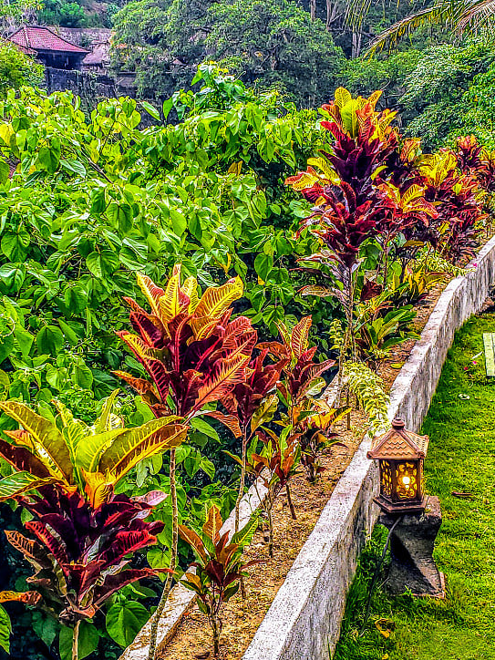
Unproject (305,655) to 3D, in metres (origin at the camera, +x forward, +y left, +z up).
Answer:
(2.15, -0.18, -1.02)

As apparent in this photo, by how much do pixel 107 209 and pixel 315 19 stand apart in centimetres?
2581

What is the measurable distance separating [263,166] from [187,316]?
9.51 ft

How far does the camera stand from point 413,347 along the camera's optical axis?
4.66 metres

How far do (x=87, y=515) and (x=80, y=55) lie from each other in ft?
122

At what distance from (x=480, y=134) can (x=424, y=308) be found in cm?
692

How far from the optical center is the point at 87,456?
1.35 meters

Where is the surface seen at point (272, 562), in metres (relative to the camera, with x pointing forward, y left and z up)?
(2.51, -0.09, -0.85)

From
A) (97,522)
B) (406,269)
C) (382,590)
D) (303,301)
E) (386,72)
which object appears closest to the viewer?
(97,522)

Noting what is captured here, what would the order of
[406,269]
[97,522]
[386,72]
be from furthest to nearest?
[386,72], [406,269], [97,522]

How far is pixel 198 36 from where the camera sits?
86.7 feet

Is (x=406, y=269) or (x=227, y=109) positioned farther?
(x=406, y=269)

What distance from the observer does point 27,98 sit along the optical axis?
14.7 feet

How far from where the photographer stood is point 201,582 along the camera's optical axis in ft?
6.84

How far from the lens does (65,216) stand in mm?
2621

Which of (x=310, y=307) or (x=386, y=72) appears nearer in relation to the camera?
(x=310, y=307)

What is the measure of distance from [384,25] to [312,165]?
85.3 ft

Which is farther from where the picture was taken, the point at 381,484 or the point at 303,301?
the point at 303,301

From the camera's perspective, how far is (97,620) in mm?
2293

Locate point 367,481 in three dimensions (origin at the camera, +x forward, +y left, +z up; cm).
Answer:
(304, -53, -67)

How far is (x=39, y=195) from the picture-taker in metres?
2.74

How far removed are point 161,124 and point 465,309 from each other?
328 centimetres

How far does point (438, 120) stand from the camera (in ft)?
50.0
